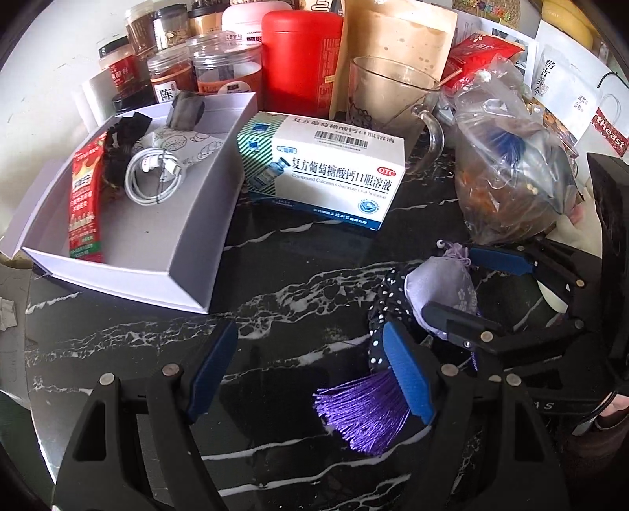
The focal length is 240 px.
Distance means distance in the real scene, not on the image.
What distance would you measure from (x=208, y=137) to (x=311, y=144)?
15.5 centimetres

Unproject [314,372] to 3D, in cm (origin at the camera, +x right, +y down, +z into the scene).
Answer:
(0.2, 8.5, 16.2)

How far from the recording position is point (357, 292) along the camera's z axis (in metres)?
0.20

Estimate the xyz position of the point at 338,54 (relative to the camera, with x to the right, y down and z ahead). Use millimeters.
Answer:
(35, -259, 233)

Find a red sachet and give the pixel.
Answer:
[85,204]

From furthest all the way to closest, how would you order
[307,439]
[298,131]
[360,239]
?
[360,239] > [298,131] > [307,439]

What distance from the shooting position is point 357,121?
0.22m

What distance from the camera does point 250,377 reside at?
15.7 cm

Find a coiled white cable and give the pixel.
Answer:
[155, 181]

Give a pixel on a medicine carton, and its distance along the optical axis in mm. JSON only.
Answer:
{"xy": [326, 169], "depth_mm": 181}

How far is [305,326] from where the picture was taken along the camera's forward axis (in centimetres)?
17.9

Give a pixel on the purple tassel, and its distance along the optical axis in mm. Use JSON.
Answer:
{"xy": [362, 413], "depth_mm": 139}

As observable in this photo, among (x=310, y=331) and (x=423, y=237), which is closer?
(x=310, y=331)

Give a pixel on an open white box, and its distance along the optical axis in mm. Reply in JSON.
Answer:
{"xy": [130, 244], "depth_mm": 198}

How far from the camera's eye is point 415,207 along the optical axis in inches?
9.80

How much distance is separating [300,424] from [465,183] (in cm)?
28.2

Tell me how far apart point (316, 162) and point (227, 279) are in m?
0.12

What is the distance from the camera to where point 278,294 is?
0.627 ft

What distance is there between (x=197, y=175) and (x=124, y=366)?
8.43 inches

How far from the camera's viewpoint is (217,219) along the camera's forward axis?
18.9cm

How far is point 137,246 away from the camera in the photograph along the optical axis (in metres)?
0.20

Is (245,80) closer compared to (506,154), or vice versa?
(506,154)
